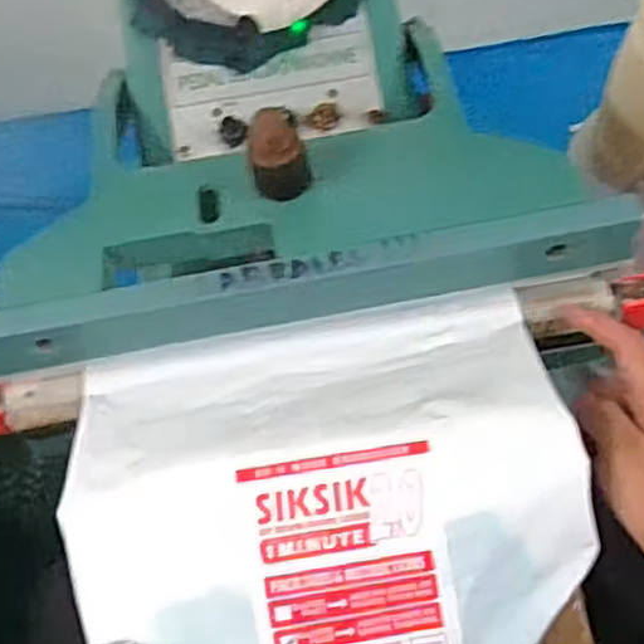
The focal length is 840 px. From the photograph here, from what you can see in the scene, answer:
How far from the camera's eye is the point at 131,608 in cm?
41.0

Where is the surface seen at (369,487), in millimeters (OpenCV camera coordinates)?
(23, 79, 409)

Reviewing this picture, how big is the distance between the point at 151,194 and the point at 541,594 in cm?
28.8

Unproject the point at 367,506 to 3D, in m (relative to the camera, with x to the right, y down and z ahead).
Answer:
(0.022, 0.088, 0.407)

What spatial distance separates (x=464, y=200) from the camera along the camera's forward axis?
1.403 ft

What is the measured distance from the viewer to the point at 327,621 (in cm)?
40.8

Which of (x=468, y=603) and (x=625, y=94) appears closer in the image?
(x=468, y=603)

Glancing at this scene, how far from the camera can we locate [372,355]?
1.554 ft

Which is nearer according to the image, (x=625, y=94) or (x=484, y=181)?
(x=484, y=181)

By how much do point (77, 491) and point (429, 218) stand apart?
217 millimetres

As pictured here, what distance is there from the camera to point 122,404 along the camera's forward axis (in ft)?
1.559

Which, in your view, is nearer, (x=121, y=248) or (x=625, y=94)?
(x=121, y=248)

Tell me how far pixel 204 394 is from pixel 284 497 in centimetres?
9.2

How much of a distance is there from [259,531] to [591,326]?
0.703ft

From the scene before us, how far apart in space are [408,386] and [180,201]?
15.8 centimetres

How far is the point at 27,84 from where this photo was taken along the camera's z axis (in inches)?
52.32

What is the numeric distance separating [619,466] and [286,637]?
0.599 ft

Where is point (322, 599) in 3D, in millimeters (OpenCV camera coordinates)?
(1, 131, 408)

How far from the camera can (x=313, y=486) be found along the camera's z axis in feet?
1.354

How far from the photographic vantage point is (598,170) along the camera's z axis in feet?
2.249

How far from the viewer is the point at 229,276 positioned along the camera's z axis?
434mm
